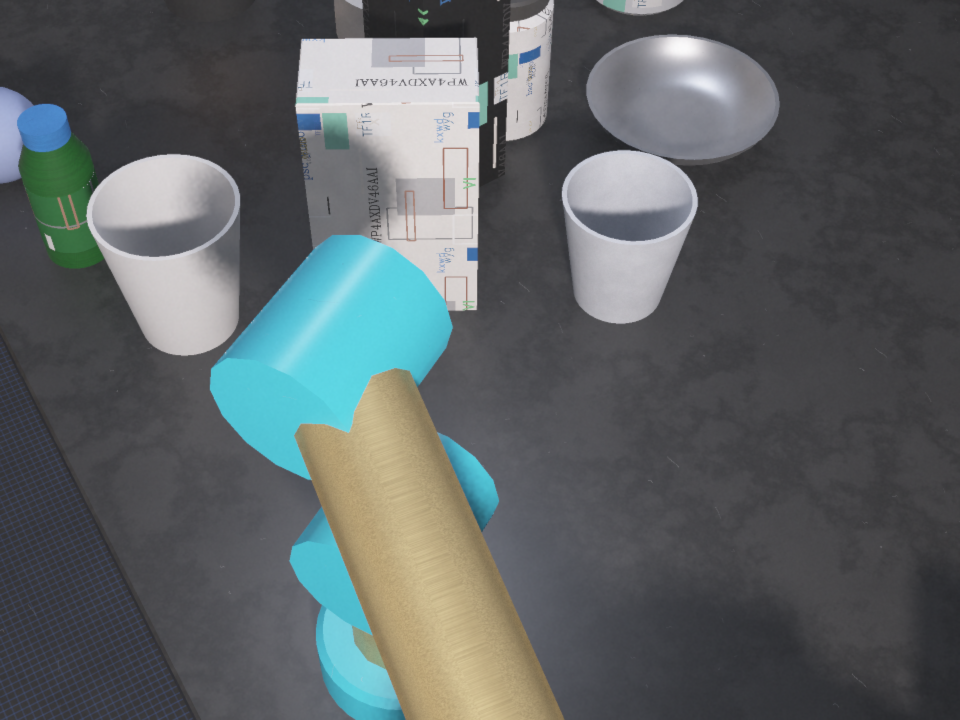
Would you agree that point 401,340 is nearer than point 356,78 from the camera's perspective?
Yes

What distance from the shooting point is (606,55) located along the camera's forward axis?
1.004 m

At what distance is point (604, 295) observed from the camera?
0.853 m

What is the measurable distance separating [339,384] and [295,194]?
0.469 meters

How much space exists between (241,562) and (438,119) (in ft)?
0.898

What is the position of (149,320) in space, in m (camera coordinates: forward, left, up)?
(0.828, 0.204, 0.024)

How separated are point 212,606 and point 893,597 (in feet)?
1.243

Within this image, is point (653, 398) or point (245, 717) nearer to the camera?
point (245, 717)

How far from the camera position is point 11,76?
3.374ft

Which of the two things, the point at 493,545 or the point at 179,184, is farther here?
the point at 179,184

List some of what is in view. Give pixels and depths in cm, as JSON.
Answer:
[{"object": "bottle", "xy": [58, 185], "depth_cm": 84.5}, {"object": "cup", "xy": [168, 224], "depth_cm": 85.6}]

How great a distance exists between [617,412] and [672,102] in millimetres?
296

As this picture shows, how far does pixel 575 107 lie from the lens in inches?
39.88

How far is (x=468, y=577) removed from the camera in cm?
48.5

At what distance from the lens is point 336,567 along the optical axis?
596mm

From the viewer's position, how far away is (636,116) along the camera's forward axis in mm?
1001

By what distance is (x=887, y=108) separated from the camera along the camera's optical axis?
1.016 meters

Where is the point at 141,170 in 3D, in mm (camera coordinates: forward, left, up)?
(824, 208, 116)
